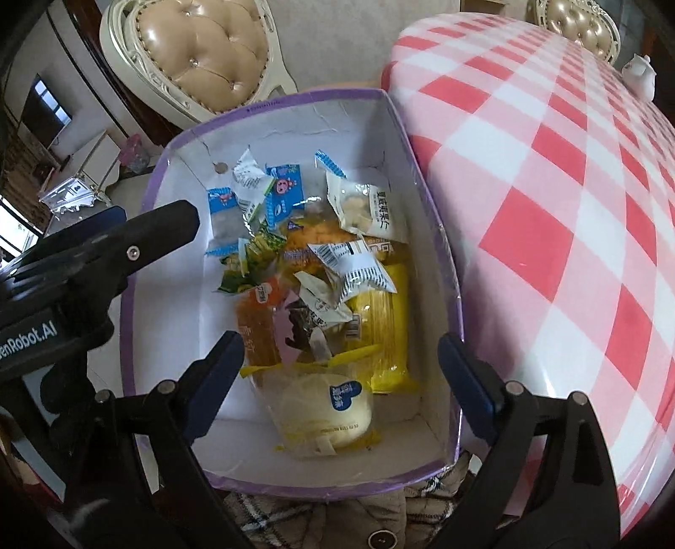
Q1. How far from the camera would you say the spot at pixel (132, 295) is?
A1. About 172 millimetres

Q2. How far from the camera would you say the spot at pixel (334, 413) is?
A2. About 147 millimetres

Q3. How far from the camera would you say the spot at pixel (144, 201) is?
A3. About 194 millimetres

